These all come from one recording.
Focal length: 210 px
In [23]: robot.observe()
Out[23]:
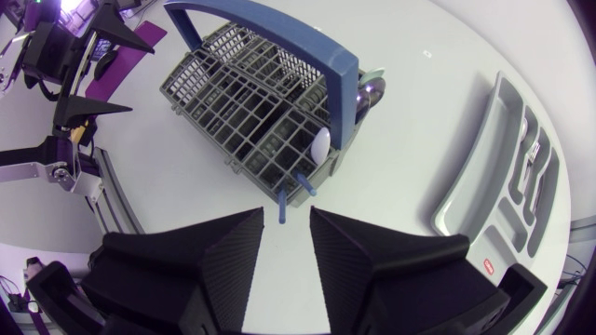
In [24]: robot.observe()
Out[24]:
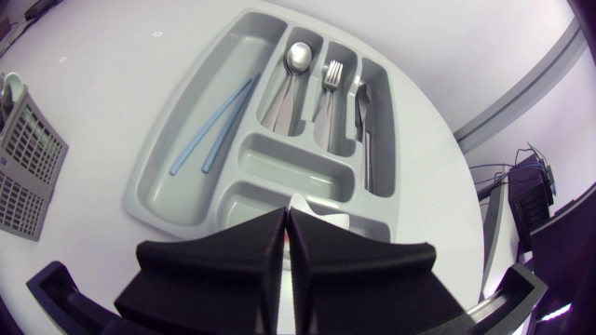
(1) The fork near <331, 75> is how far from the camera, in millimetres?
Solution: 335
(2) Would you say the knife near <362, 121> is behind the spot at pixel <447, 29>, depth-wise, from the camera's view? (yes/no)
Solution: No
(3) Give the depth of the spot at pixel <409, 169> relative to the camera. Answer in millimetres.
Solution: 327
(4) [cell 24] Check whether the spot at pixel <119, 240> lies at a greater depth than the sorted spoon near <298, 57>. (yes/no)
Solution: No
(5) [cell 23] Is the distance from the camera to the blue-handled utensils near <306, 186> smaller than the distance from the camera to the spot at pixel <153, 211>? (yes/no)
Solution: Yes
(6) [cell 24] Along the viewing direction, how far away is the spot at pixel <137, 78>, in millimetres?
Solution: 238
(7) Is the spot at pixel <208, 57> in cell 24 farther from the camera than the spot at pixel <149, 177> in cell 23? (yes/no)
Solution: No
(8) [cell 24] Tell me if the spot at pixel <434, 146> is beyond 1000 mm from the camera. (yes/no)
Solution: No
